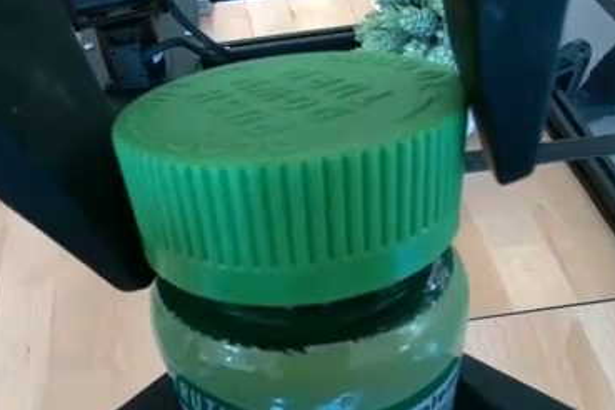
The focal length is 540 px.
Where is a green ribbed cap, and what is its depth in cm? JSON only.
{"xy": [289, 152], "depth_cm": 5.3}
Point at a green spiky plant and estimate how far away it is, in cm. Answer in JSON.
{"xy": [404, 27], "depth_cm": 38.5}
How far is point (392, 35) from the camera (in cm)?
39.7
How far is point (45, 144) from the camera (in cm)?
6.7
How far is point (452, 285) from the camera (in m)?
0.073
